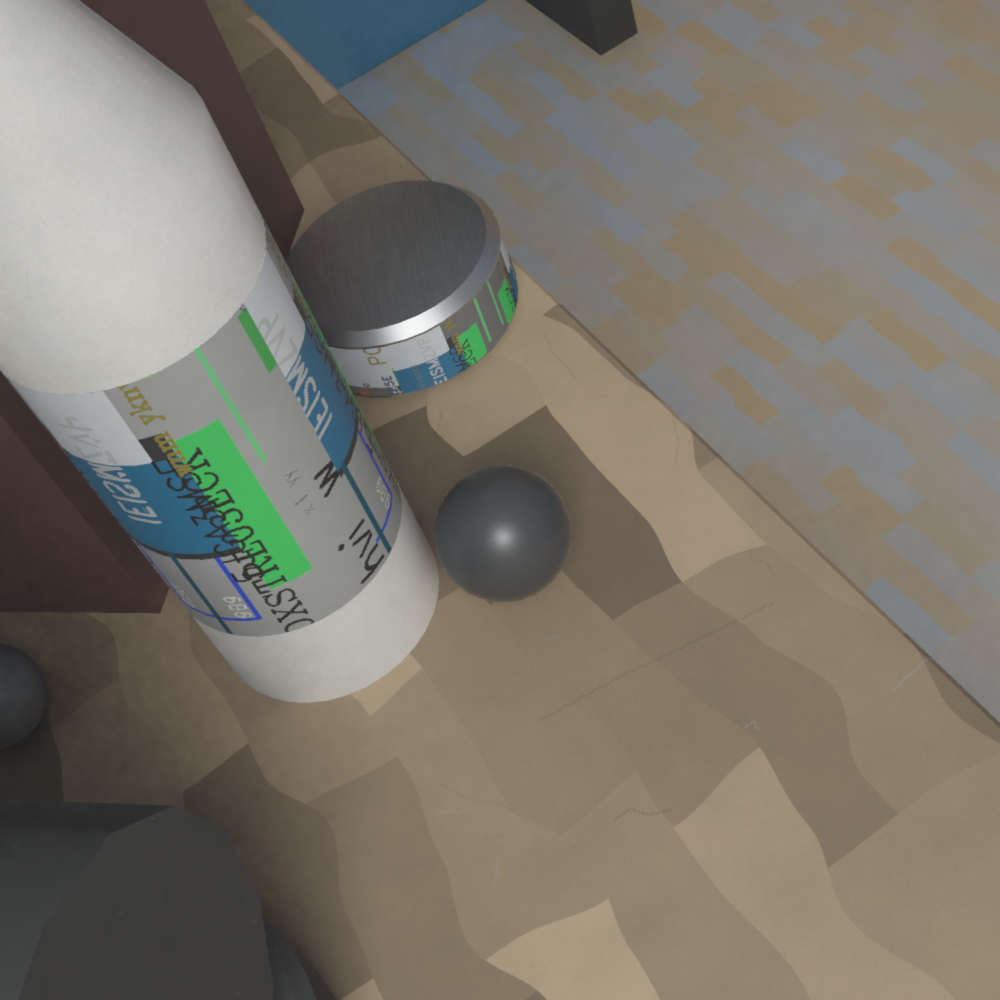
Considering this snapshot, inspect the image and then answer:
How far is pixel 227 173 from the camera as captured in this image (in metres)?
0.34

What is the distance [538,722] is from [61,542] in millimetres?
166

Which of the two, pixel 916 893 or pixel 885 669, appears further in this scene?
pixel 885 669

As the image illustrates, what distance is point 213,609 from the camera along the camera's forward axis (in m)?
0.42

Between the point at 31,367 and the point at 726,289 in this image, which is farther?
the point at 726,289

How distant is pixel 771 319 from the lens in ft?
5.76

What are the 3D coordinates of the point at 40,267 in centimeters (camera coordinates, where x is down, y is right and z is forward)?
(-5.0, -9.9, 31.4)

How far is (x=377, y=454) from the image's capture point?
1.407ft

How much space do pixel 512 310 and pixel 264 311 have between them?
0.19m

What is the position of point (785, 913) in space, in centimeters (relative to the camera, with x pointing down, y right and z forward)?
(10.8, 7.5, 38.0)

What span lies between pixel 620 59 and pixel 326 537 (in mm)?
1869

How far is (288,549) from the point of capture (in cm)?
40.1

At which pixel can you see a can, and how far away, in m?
(406, 285), 0.513 m

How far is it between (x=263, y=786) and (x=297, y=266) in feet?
0.64

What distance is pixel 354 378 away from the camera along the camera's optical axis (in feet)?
1.71

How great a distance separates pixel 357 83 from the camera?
2.28m

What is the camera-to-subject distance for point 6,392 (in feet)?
1.38

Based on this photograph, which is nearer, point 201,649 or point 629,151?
point 201,649
